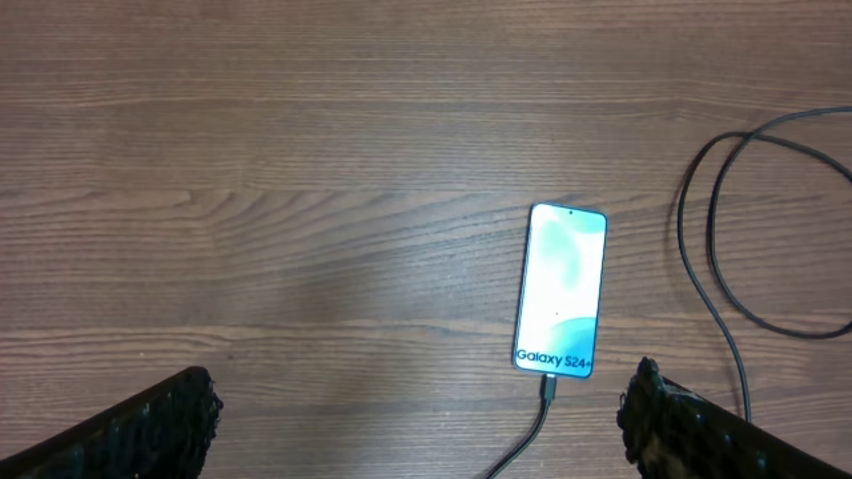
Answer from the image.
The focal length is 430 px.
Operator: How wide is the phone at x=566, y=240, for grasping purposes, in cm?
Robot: Roughly 7.6 centimetres.
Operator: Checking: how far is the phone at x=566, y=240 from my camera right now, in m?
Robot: Roughly 0.413 metres.
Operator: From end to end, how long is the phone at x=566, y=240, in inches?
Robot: Roughly 6.2 inches.
